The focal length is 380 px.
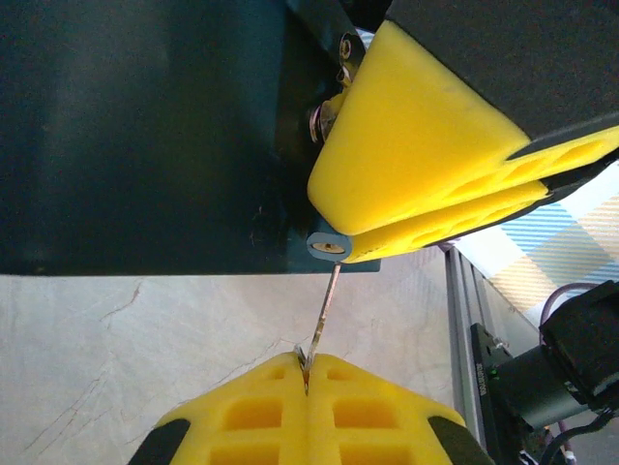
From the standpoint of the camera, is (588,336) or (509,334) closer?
(588,336)

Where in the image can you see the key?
(323, 310)

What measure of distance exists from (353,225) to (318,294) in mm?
215

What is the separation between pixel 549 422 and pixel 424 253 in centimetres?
23.8

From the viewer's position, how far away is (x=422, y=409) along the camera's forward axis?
0.07 m

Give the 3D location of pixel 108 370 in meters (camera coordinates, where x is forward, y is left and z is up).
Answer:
(0.154, 0.080, -0.056)

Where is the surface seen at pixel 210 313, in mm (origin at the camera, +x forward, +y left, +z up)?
(209, 51, -44)

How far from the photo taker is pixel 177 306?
0.645ft

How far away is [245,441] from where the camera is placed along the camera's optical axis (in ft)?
0.19

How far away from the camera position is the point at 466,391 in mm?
348

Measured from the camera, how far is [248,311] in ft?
0.75

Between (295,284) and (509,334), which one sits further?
(509,334)

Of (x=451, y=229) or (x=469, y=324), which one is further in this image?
(x=469, y=324)

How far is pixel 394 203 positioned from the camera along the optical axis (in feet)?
0.24

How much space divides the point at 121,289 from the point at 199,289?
44mm

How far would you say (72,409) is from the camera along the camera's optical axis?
0.14 meters

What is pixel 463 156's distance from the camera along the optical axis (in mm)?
62

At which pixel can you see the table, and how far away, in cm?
(116, 349), 16.2 cm

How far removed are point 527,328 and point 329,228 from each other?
2.191 feet
